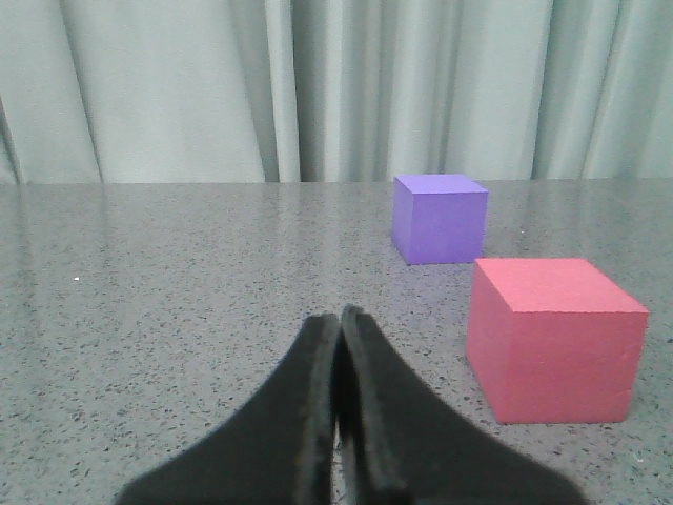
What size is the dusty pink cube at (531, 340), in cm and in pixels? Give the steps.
True size ≈ 8.4 cm
Opposite edges: (467, 339), (642, 342)
Apparent size = sqrt((642 - 467)^2 + (342 - 339)^2) = 175 px
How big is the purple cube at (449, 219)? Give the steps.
True size ≈ 8.1 cm
Opposite edges: (392, 219), (485, 219)
Apparent size = 485 - 392 = 93 px
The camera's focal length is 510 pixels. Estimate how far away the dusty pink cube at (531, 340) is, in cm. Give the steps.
Distance from the camera = focal length * true size / apparent size = 510 * 8.4 / 175 = 24.5 cm
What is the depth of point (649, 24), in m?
0.64
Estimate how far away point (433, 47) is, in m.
0.63
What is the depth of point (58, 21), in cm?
56.7
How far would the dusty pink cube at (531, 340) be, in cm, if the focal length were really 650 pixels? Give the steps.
Distance from the camera = focal length * true size / apparent size = 650 * 8.4 / 175 = 31.2 cm
